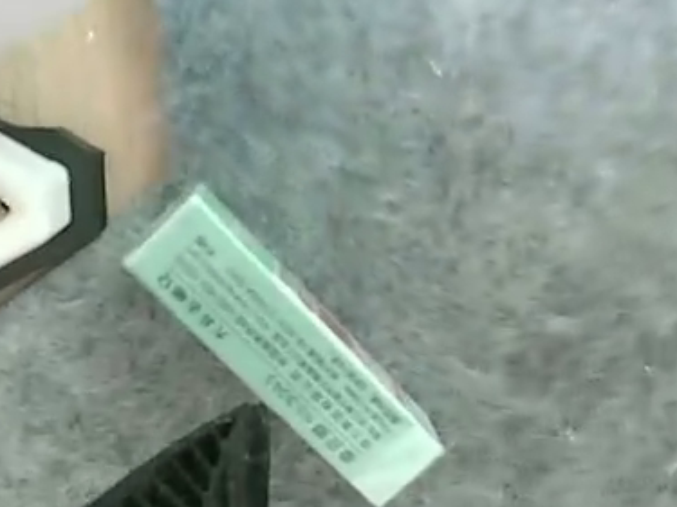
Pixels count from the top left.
### Estimate depth: the pale green box at (286, 343). Use inches. Reply in plain English.
4.9 in from the camera.

### How far off is pixel (569, 199) from whoever took this picture in inches? Reply in plain English.
I'd estimate 5.5 in.

### In three-dimensional space, how far apart are the pale green box at (286, 343) and pixel (161, 132) in inches? Reply in plain English.
It comes to 1.6 in.

### Any idea how far pixel (289, 118) is from pixel (639, 396) in inches? Reply in plain English.
It's about 3.2 in.

### Distance from camera to pixel (289, 118): does it exceed 3 in? Return a boolean.
True

### Roughly how far is pixel (482, 177) from pixel (569, 199) in the actual scene in inches? Reply in plain English.
Roughly 0.6 in in a straight line.

